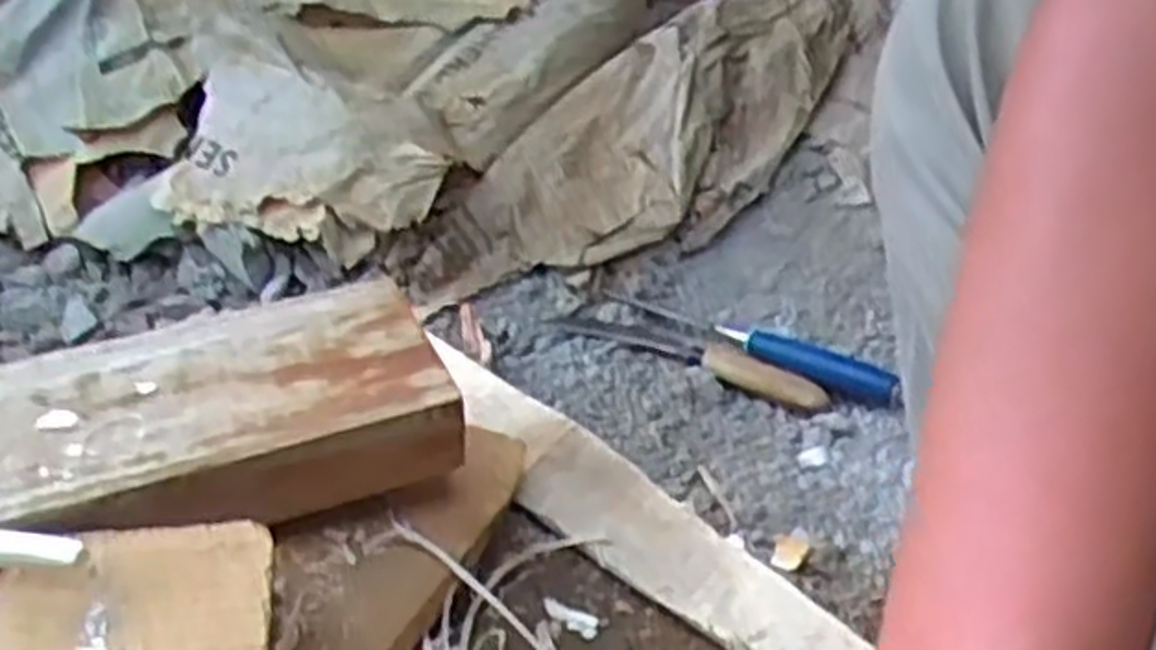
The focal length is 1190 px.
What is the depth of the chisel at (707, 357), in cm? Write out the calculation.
Edges: (563, 316), (826, 407)
Physical size ≈ 19.9 cm
Size in pixels = √((826 − 563)² + (407 − 316)²) = 278 px
Distance from the camera = focal length × physical size / size in pixels = 1190 × 19.9 / 278 = 85.2 cm
